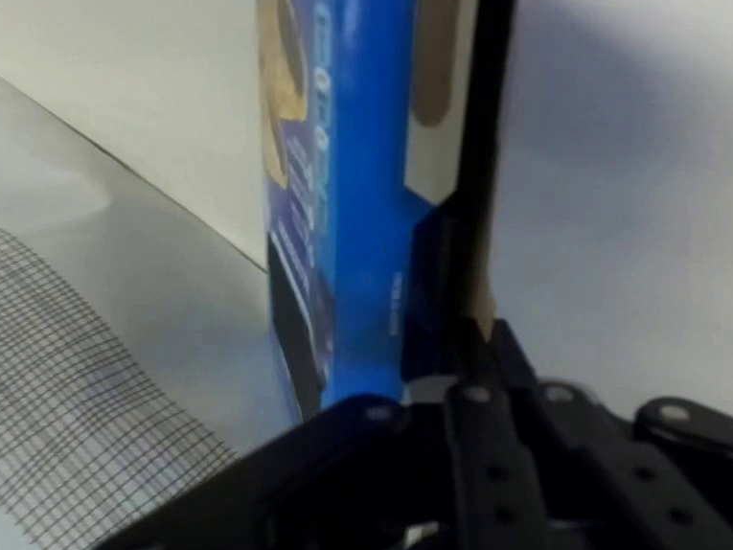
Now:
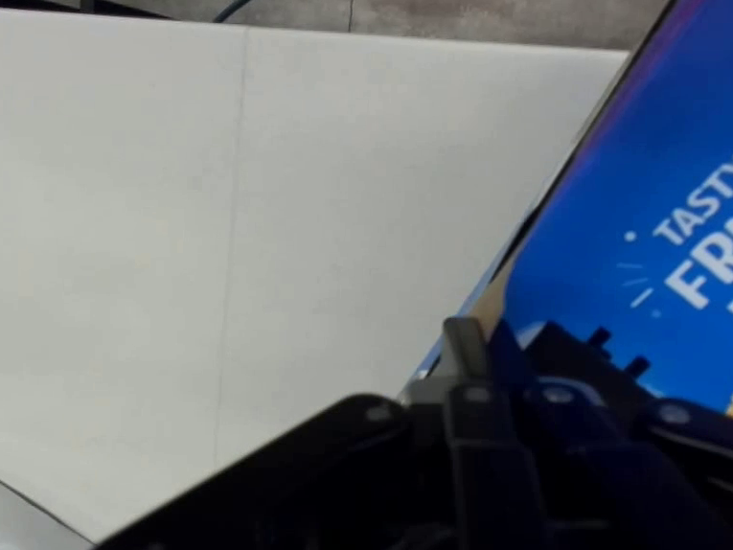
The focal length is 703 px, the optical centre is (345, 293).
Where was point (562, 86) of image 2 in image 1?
out of view
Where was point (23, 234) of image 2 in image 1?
out of view
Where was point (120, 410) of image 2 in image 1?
[167, 55]
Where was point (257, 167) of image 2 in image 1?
out of view
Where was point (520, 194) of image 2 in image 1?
out of view
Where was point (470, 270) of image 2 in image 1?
out of view
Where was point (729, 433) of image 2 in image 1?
on the gripper
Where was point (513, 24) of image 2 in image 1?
out of view
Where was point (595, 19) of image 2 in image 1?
out of view
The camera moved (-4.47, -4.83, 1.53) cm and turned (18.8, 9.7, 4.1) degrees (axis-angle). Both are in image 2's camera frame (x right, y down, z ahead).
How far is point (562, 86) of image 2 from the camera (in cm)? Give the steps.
Match in image 1: out of view, so can't triangulate
Depth ≈ 22.2 cm
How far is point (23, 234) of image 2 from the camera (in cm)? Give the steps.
Match in image 1: out of view, so can't triangulate
Depth ≈ 33.2 cm
